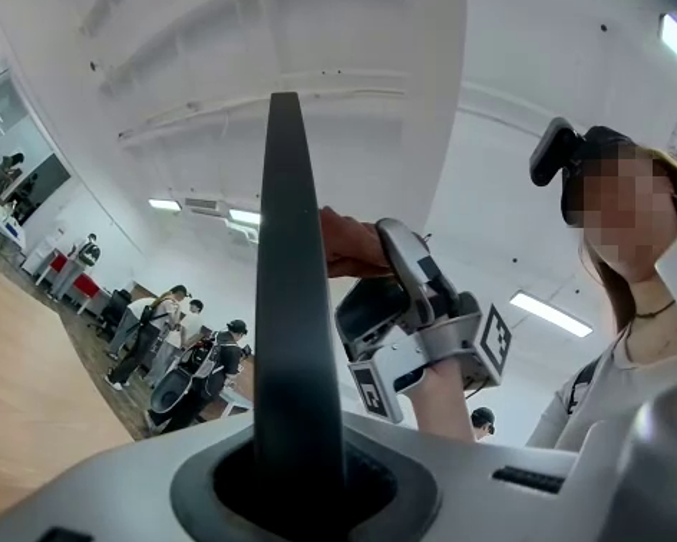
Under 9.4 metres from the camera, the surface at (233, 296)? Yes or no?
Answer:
Yes
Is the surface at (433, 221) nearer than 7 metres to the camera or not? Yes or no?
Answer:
Yes
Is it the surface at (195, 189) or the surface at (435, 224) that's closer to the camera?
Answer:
surface at (435, 224)
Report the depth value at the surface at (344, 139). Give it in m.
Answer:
2.42
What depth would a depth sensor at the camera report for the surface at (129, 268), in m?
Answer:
4.31
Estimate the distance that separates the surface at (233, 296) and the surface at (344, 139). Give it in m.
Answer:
3.45
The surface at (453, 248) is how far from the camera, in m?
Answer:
2.87
